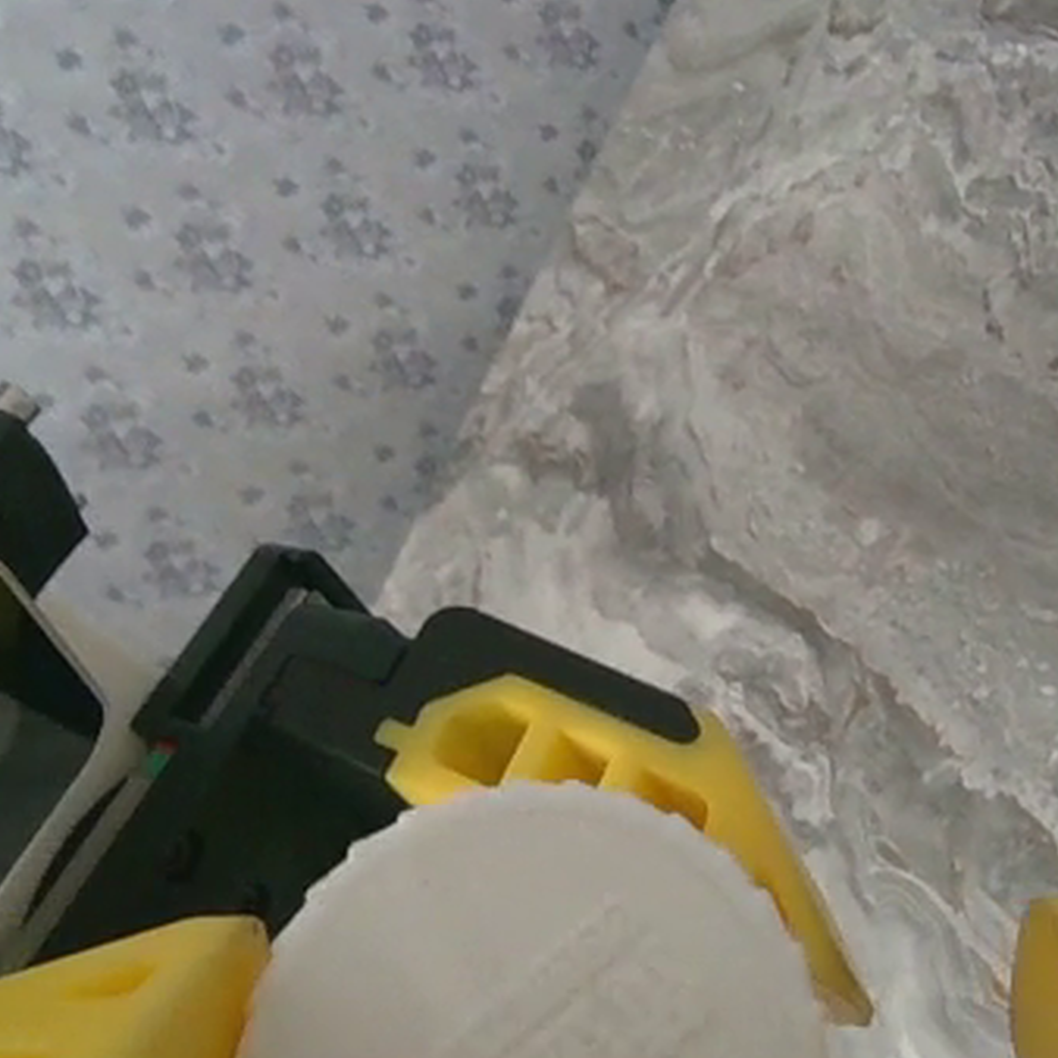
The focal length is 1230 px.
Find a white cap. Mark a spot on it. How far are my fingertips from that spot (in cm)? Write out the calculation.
Where the fingertips would meet: at (647, 968), depth ≈ 9.3 cm
White cap: at (536, 1037), depth ≈ 8.5 cm
Forward = object depth - fingertip depth = 8.5 - 9.3 = -0.8 cm
Right of the fingertips ≈ -0.8 cm
Down from the fingertips ≈ 0.2 cm
Total distance = sqrt(forward^2 + right^2 + down^2) = sqrt((-0.8)^2 + (-0.8)^2 + 0.2^2) = 1.1 cm
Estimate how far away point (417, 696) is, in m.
0.16
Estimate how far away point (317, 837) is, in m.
0.17
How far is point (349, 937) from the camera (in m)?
0.09
